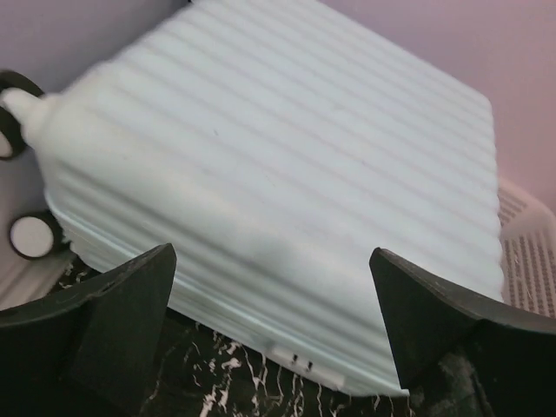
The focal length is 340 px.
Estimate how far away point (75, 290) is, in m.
0.091
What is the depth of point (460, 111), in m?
0.406
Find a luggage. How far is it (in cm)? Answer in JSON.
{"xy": [287, 165], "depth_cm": 26.7}
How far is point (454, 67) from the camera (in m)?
0.524
